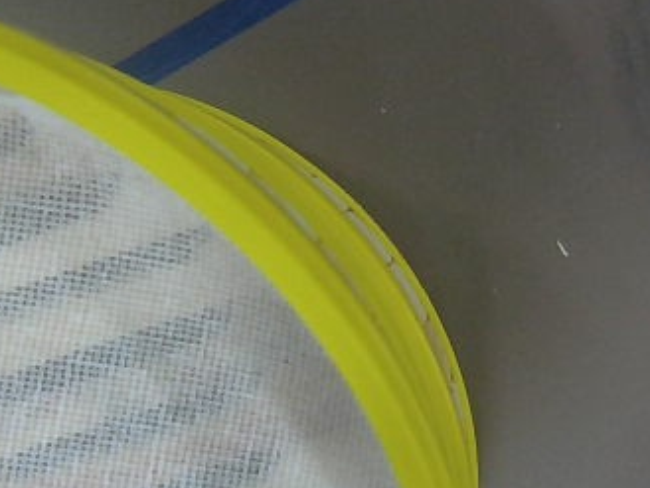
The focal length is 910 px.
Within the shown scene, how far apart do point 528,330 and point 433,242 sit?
3.7 cm

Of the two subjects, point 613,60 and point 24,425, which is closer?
point 24,425

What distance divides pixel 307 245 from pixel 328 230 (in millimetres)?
29

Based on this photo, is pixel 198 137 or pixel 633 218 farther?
pixel 633 218

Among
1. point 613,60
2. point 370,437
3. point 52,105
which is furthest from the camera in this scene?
point 613,60

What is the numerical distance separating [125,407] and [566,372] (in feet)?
0.435

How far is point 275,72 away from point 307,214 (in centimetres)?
12.1

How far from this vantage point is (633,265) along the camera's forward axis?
0.249m

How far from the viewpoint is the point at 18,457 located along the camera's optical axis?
177mm

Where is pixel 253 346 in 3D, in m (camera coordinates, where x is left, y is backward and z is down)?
(0.013, -0.165, 0.019)

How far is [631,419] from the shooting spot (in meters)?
0.251

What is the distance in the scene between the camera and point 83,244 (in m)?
0.167

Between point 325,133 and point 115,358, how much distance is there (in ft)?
0.358

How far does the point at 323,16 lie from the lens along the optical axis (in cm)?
25.8

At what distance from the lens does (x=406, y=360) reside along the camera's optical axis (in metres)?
0.139

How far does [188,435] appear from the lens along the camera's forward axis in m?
0.172

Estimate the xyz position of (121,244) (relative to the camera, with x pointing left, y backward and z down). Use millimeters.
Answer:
(36, -166, 0)

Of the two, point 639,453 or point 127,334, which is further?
point 639,453

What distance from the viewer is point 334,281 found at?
0.126 metres

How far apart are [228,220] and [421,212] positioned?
0.139 m

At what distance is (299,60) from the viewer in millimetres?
259

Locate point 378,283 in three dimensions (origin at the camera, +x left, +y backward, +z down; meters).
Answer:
(-0.009, -0.160, 0.007)

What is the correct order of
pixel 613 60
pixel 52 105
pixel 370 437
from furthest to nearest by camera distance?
pixel 613 60, pixel 370 437, pixel 52 105
